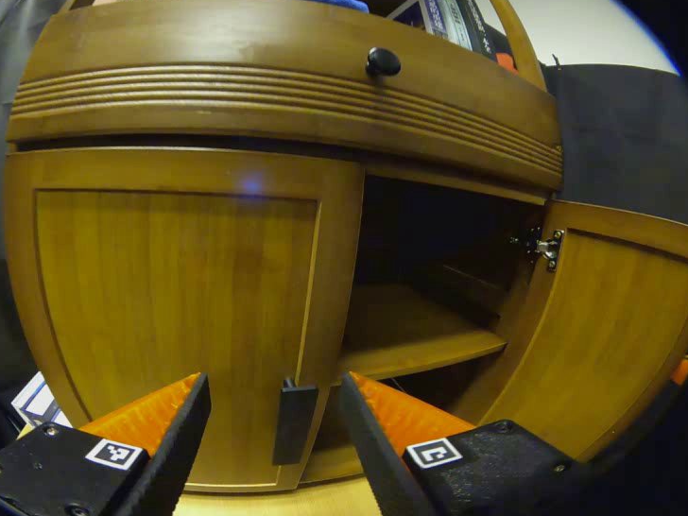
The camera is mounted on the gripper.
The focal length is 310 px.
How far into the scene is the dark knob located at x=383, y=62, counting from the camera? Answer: Depth: 165 millimetres.
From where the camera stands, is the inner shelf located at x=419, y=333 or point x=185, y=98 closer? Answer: Point x=185, y=98, I think.
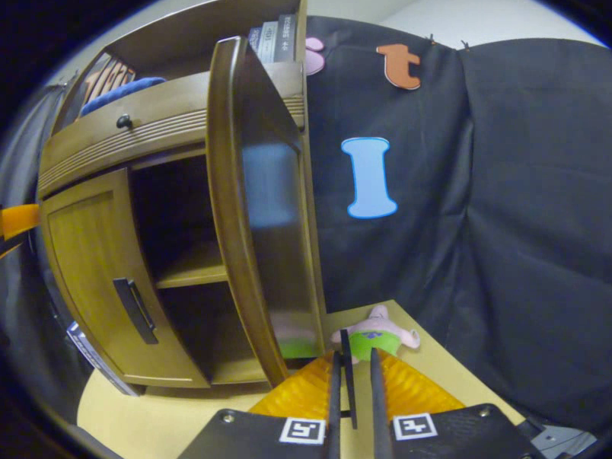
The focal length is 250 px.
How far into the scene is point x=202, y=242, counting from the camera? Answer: Depth: 617 millimetres.
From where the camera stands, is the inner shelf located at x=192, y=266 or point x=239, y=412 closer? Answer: Point x=239, y=412, I think.
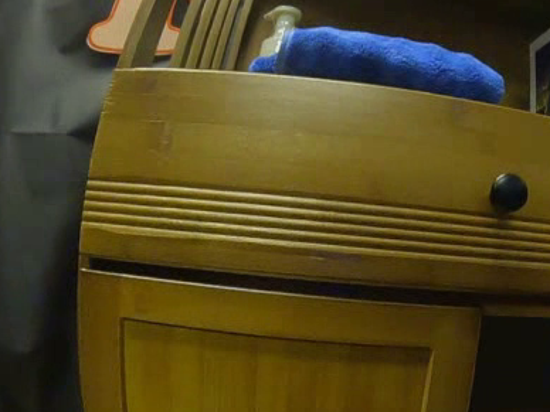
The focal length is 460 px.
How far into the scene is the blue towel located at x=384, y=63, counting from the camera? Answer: Depth: 309 millimetres.
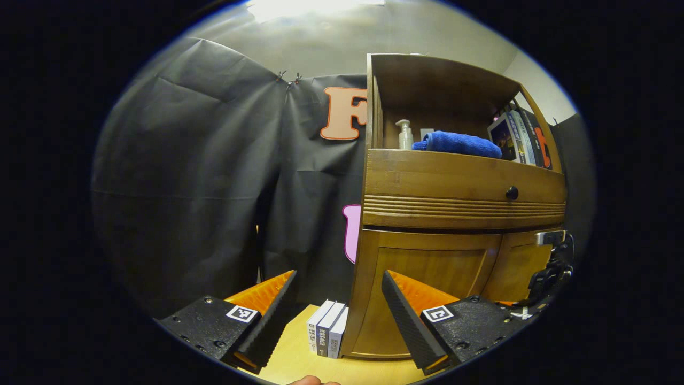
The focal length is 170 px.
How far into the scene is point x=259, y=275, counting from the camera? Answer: Depth: 557 millimetres.
